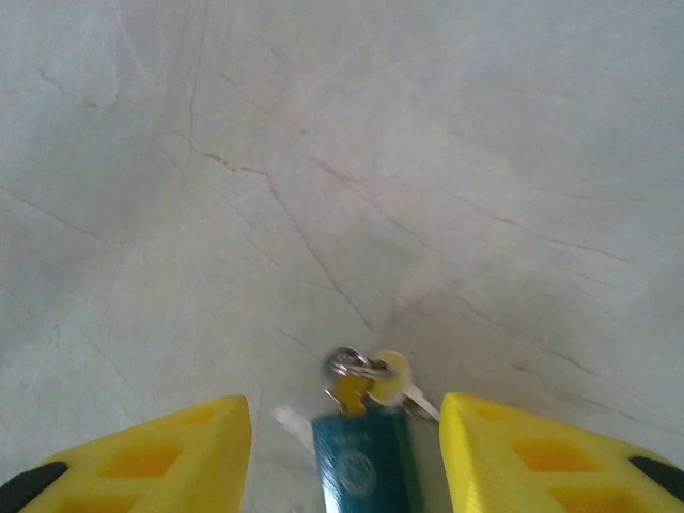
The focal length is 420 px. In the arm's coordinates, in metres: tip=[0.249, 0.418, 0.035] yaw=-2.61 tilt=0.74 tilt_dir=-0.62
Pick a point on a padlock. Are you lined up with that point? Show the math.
Padlock: at (363, 465)
Where the gripper would land if it went straight down: (359, 408)
Offset right in the picture ≈ 0.001 m
Offset up in the picture ≈ -0.012 m
Picture right, in the arm's axes = (cos(yaw), sin(yaw)) = (cos(-2.61), sin(-2.61)) = (-0.862, -0.507)
Picture up, in the arm's axes = (-sin(yaw), cos(yaw)) = (0.507, -0.862)
Move = offset right * picture right + offset up * picture up = 0.001 * (-0.862, -0.507) + (-0.012) * (0.507, -0.862) = (-0.007, 0.010) m
Target = tip + move = (0.249, 0.418) + (-0.007, 0.010) = (0.242, 0.428) m
Distance to move = sqrt((-0.007)^2 + 0.010^2) = 0.012 m
Lined up (within 0.02 m)? 0.012 < 0.02, so yes
